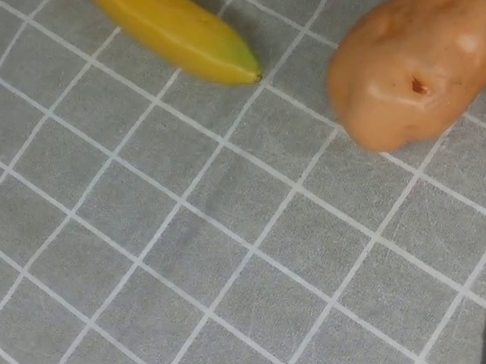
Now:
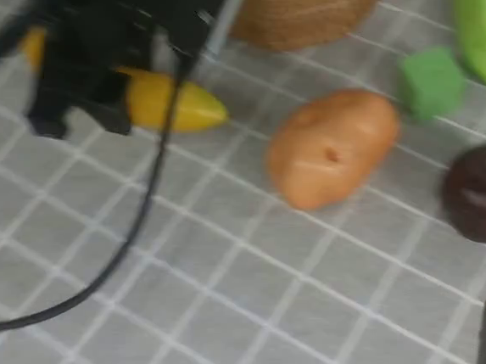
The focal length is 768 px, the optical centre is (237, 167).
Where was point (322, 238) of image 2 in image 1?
[402, 185]
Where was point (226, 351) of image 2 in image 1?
[277, 331]
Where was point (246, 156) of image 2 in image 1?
[303, 68]
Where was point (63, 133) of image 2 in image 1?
moved
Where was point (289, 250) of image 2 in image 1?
[359, 199]
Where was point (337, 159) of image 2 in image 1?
[427, 89]
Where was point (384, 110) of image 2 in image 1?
out of view
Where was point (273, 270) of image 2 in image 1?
[337, 225]
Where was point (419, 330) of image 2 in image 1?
out of view
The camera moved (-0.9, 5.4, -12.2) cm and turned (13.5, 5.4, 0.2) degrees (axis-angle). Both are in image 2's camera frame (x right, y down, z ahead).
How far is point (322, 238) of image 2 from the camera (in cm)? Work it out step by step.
Match in image 1: (402, 185)
Lens distortion: small
Without the rotation = (402, 185) rotated by (-13.5, -5.4, -0.2) degrees = (332, 368)
Disparity in y = 368 - 238 = 130 px
Pixels from centre = 368 - 167 = 201 px
Depth = (focal length * move down - pixels from centre * move ahead) / disparity = (768 * 5.4 - 201 * (-12.2)) / 130 = (4147.2 - (-2452.2)) / 130 = 6599.4 / 130 = 50.8 cm
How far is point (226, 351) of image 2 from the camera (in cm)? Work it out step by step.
Match in image 1: (277, 331)
Lens distortion: small
Without the rotation = (277, 331) rotated by (-13.5, -5.4, -0.2) degrees = (205, 534)
Disparity in y = 534 - 351 = 183 px
Pixels from centre = 534 - 167 = 367 px
Depth = (focal length * move down - pixels from centre * move ahead) / disparity = (768 * 5.4 - 367 * (-12.2)) / 183 = (4147.2 - (-4477.4)) / 183 = 8624.6 / 183 = 47.1 cm
